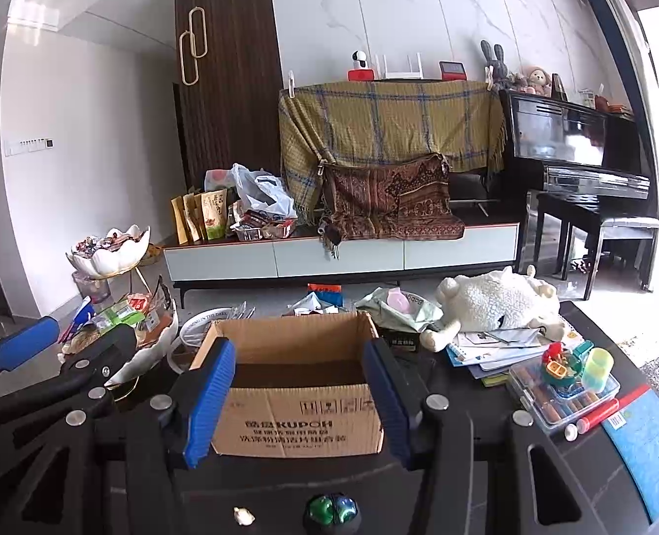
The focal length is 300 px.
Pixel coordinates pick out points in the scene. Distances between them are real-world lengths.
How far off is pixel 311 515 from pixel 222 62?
6.707 feet

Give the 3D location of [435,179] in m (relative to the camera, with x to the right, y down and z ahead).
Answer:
(0.582, -0.470, 1.530)

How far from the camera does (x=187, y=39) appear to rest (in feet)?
4.359

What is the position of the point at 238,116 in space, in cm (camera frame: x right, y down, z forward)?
(-53.2, -91.3, 160.7)

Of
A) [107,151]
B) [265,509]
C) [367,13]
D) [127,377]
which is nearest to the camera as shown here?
[265,509]

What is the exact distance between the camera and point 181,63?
4.546ft

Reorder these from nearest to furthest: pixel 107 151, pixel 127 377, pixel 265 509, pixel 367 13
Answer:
pixel 265 509 → pixel 127 377 → pixel 367 13 → pixel 107 151

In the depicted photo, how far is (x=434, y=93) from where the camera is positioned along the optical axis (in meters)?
1.358

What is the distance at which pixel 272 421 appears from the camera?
31.8 centimetres

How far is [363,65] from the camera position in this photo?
135.6cm

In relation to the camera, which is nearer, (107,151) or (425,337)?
(425,337)

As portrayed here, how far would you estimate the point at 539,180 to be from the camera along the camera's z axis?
1170 mm

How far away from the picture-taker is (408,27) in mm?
1357

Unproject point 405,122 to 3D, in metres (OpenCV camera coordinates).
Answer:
(0.412, -0.757, 1.430)

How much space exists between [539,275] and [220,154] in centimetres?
222.2

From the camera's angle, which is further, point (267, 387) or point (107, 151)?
point (107, 151)

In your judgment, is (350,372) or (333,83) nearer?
(350,372)

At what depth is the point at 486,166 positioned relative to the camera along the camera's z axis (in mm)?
1472

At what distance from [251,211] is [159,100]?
2.740 metres

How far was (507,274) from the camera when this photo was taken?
0.515m

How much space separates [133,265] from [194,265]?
109.6 cm

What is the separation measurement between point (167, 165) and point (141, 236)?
3.365 metres

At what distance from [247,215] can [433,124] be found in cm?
112.2
